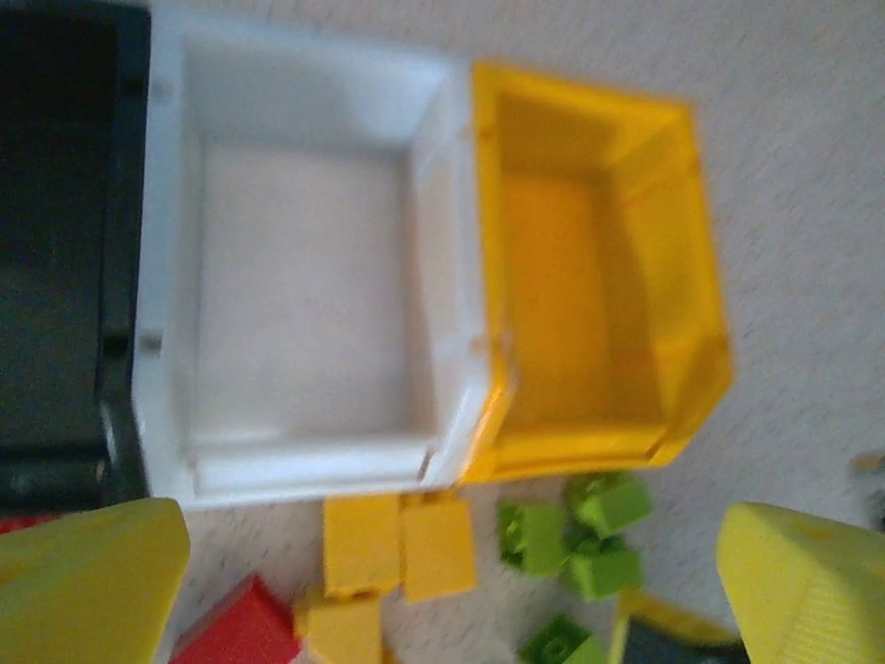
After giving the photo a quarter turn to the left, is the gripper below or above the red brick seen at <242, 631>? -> above
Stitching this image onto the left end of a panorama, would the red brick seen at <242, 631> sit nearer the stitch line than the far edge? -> no
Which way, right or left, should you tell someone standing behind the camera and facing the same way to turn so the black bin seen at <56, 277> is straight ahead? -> left
